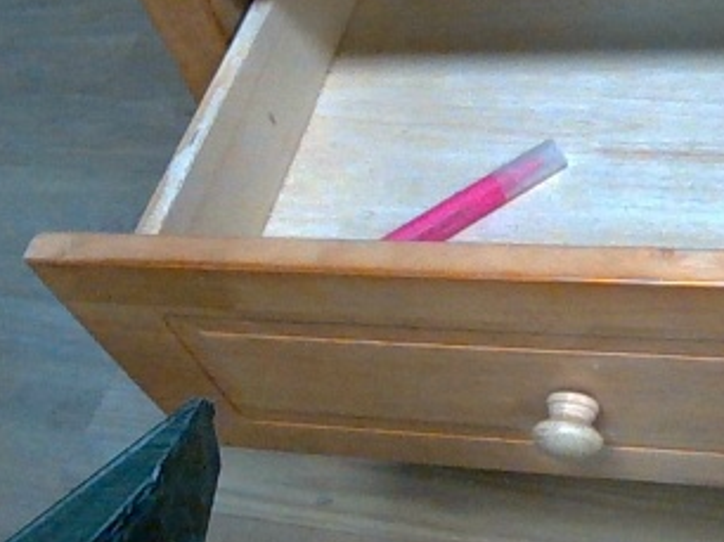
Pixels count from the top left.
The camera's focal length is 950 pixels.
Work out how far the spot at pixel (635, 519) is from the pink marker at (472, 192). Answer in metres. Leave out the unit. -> 0.323
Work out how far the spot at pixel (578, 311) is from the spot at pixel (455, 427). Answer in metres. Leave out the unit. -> 0.105
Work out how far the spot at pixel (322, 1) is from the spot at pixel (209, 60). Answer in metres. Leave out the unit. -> 0.071
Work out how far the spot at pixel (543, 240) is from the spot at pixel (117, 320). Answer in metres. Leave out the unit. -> 0.178
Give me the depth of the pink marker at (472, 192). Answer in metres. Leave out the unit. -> 0.431
